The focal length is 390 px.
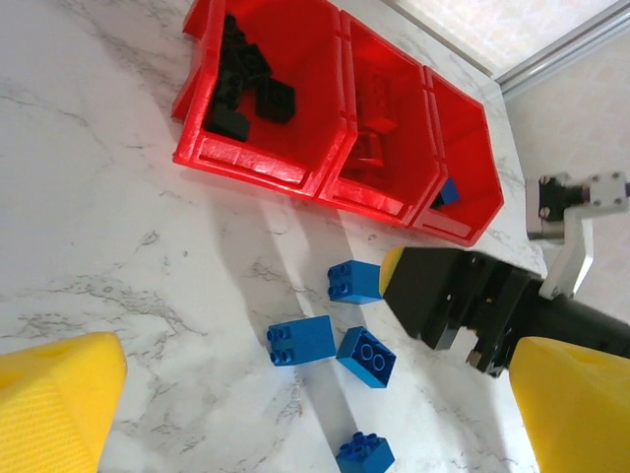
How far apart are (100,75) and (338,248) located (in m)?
0.24

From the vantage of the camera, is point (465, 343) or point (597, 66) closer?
point (465, 343)

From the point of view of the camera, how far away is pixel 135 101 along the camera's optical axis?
0.967 ft

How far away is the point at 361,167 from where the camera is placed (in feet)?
1.29

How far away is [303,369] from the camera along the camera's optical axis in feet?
1.03

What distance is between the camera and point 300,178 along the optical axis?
0.32 metres

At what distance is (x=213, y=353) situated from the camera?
0.898 feet

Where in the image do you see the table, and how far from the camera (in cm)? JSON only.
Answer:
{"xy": [118, 246], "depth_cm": 25.7}

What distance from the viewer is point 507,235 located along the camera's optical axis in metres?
0.60

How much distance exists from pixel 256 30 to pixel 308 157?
0.14 m

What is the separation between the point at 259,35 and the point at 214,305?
258 millimetres

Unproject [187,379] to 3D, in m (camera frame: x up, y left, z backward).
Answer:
(-0.098, 0.085, -0.258)

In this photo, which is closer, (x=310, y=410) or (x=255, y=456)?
(x=255, y=456)

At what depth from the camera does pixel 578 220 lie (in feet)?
0.69

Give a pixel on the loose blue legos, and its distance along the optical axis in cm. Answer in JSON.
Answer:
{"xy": [300, 340], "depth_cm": 28.3}

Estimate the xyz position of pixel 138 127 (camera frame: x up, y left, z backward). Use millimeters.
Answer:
(81, 133, -290)

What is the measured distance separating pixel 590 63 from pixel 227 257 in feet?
2.54

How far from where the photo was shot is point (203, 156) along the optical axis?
10.94 inches

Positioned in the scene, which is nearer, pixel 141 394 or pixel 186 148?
pixel 141 394
